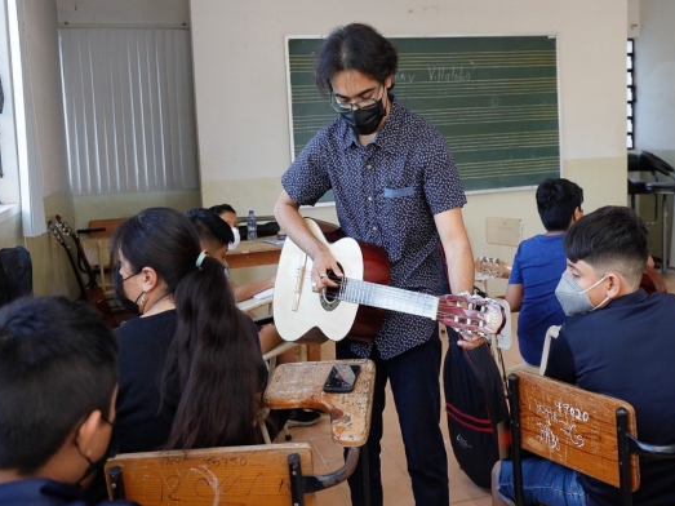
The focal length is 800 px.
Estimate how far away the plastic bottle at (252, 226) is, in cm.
486.7
